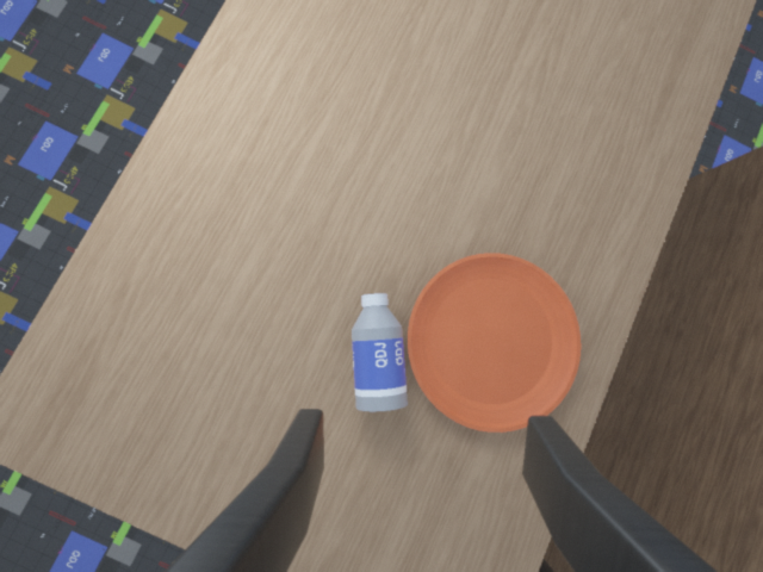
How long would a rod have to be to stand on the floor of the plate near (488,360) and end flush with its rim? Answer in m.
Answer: 0.014
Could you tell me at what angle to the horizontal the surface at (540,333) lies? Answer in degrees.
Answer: 0
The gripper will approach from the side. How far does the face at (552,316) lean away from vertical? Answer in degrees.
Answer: 68
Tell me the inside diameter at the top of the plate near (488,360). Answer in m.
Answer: 0.203
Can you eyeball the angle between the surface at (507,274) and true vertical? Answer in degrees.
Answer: 67
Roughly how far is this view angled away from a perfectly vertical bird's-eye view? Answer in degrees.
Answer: 8
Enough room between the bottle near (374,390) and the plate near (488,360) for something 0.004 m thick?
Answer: Yes
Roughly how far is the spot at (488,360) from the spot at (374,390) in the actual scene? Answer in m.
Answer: 0.153
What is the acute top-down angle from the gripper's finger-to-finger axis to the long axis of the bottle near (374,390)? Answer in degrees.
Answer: 85
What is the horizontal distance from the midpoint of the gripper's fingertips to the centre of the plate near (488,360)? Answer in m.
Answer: 0.153
